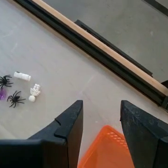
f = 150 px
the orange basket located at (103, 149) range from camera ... 27.9 centimetres
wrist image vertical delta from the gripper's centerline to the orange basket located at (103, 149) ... down 15.7 centimetres
